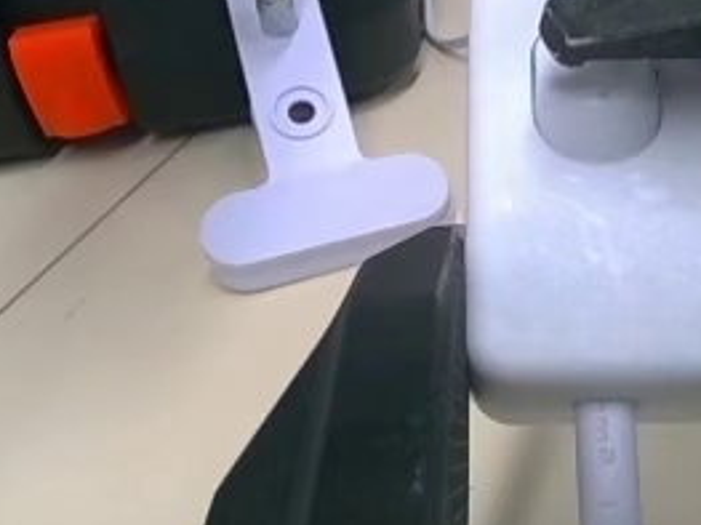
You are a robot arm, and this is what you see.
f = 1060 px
Let me know whether the surface at <369, 491> is farther from the camera than 11 cm. (yes/no) Answer: No
Depth ordering question: the surface at <659, 249> in front of the surface at <3, 278> relative to the camera? (yes/no) Answer: Yes
What's the distance to the surface at <574, 142> from the camera position? (Unit: centimeters) Answer: 9 cm
From the camera, how far is the surface at <667, 321>? (Unit: centimeters) Answer: 9 cm
how far away is the surface at <593, 54> from the camera in this shot
(Unit: centimeters) Answer: 9 cm
